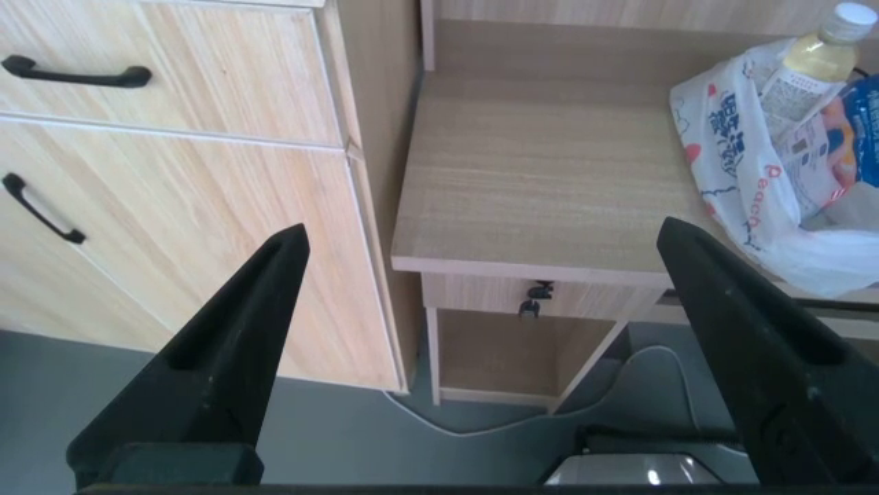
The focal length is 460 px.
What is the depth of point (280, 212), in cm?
52.1
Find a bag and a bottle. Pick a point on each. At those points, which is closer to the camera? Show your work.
Bag: pixel (826, 260), depth ≈ 42.3 cm
Bottle: pixel (806, 81), depth ≈ 47.5 cm
Depths: 42.3 < 47.5
Closer: bag
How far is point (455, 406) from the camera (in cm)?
111.0
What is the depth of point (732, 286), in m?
0.099
